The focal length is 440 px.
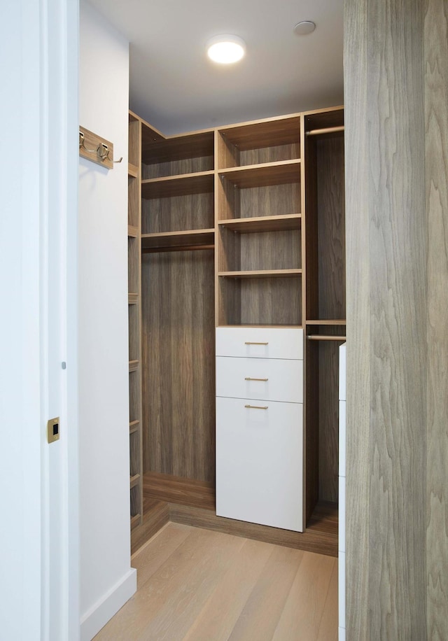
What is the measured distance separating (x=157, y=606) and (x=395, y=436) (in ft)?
4.84

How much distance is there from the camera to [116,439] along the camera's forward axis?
194 cm

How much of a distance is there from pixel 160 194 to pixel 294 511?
7.36ft

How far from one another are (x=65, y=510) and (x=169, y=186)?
2282mm

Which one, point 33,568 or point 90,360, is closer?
point 33,568

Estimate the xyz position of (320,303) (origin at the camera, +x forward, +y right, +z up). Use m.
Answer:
(2.82, 0.63, 0.11)

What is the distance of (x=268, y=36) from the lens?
2018 millimetres

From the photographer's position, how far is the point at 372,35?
44.4 inches

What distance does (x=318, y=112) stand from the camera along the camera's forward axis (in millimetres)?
2361

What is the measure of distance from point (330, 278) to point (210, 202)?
100cm

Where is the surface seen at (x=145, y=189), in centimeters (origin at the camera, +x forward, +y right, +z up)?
(293, -53, 88)

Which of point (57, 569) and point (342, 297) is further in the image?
point (342, 297)

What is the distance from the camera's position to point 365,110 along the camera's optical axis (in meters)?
1.13

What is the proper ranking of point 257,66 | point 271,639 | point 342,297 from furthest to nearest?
1. point 342,297
2. point 257,66
3. point 271,639

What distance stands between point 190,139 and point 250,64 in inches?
23.7

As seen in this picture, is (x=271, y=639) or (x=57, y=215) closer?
(x=57, y=215)

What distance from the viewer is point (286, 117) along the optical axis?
243 centimetres

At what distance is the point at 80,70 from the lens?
1.70 meters

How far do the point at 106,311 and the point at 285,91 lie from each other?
1713mm

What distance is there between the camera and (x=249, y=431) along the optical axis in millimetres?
2533

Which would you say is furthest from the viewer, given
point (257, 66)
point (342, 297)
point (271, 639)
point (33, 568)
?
point (342, 297)

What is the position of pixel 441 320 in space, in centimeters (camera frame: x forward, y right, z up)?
(106, 53, 0)

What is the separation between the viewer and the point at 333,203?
2.78m
